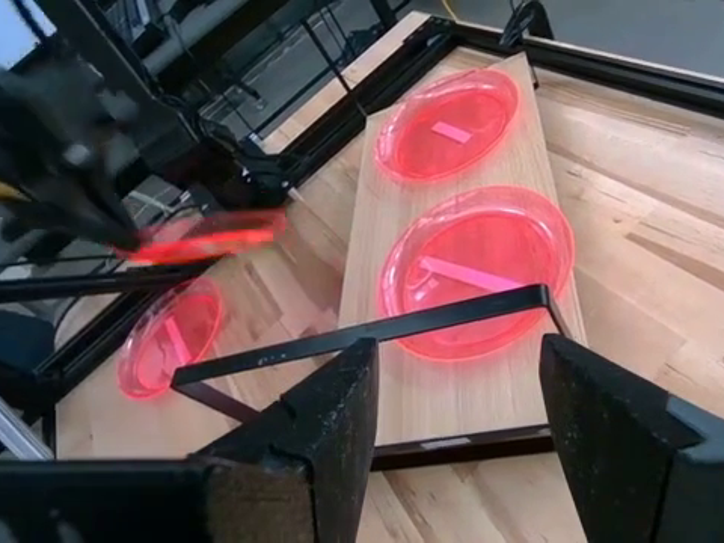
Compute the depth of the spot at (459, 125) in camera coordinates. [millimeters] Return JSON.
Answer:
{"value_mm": 491}
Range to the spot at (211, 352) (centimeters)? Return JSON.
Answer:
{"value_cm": 57.2}
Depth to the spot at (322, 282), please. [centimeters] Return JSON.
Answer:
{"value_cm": 54.1}
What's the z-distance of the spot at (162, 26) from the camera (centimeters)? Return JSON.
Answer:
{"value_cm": 93.3}
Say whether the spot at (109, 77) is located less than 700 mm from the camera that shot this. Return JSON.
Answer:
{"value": true}
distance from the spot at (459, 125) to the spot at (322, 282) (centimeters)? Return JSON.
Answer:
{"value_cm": 21.9}
